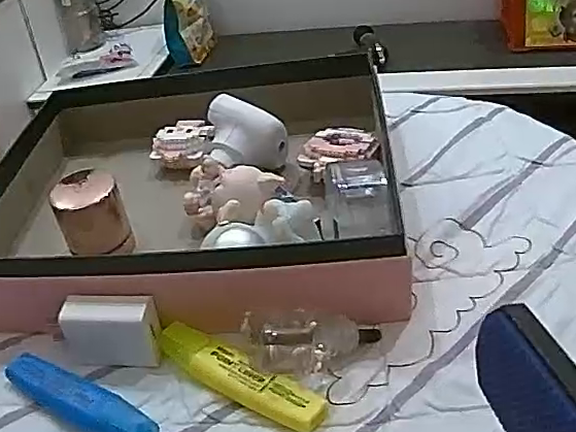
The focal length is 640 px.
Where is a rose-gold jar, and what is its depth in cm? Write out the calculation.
Pixel: (94, 212)
Endpoints: (58, 225), (122, 201)
Apparent size = sqrt((122 - 58)^2 + (225 - 201)^2) = 68 px
Physical size: about 4.4 cm
Distance = focal length * physical size / apparent size = 640 * 4.4 / 68 = 41.4 cm
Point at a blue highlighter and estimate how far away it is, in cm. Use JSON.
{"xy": [80, 400], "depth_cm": 29.9}
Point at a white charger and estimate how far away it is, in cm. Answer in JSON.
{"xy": [109, 331], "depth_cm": 32.3}
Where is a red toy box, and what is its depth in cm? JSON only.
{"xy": [575, 11], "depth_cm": 114.9}
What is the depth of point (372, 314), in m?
0.321
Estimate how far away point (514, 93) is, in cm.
111.9
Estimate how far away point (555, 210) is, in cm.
35.9
